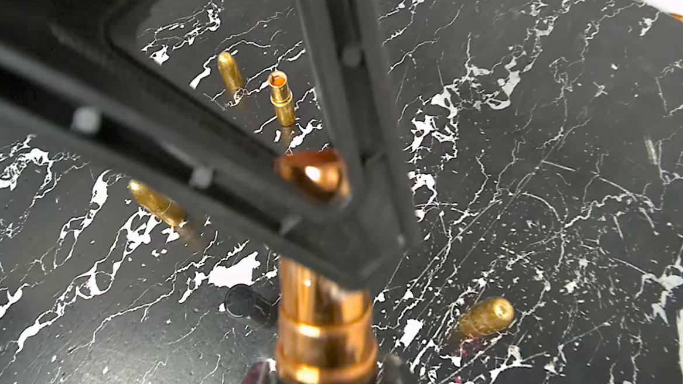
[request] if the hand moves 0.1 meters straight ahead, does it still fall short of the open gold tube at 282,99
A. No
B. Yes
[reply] B.
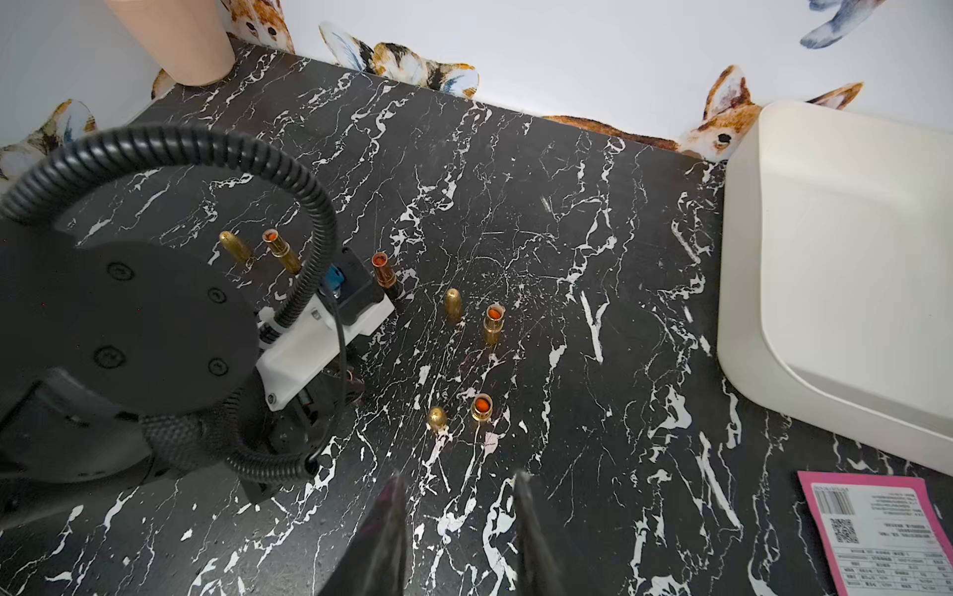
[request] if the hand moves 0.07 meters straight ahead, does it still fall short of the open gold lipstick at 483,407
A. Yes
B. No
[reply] A.
